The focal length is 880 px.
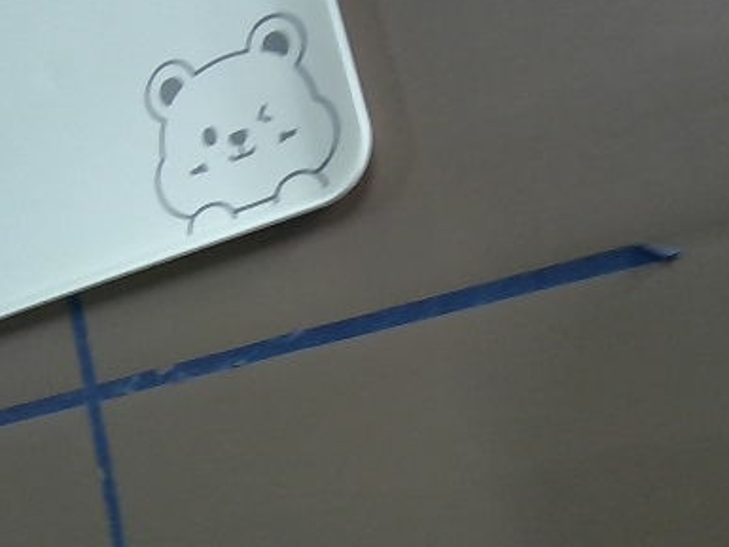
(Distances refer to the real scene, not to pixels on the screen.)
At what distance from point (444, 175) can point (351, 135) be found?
52mm

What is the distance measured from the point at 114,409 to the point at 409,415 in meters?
0.175

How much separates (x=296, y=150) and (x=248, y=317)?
9.0cm

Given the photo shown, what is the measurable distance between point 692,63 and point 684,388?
138 millimetres

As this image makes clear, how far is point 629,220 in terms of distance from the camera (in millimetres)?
384

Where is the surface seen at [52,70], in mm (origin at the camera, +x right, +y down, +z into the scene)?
(-186, -121, 515)

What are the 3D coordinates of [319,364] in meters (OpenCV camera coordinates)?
(-0.023, 0.046, 0.438)

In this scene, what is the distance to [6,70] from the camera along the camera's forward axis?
1.736 ft

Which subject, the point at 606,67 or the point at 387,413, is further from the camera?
the point at 387,413

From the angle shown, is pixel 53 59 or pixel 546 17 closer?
pixel 546 17

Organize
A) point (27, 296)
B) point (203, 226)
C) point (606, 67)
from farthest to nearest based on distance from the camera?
1. point (27, 296)
2. point (203, 226)
3. point (606, 67)

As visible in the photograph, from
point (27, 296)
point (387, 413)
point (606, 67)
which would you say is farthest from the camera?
point (27, 296)

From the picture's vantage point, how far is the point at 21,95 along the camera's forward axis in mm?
523

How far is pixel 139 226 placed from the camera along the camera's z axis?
0.483m

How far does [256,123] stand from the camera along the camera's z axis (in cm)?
45.7

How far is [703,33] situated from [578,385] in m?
0.159

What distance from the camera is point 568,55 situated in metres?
0.397

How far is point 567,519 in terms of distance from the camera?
0.387 m

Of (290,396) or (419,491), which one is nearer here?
(419,491)

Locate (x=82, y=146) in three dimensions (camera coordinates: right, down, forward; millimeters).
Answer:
(-164, -74, 502)

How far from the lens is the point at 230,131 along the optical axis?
46.3cm

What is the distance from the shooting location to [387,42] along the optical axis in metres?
0.433

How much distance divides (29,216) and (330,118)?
20.2cm
